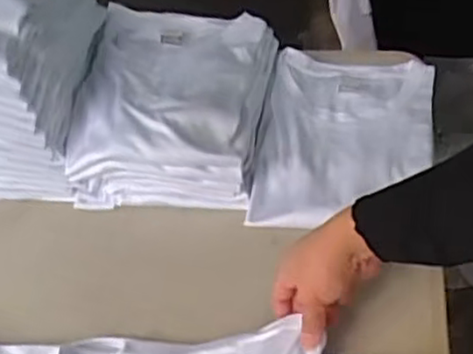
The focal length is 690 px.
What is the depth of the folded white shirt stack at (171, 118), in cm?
82.0
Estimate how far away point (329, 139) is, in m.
0.82
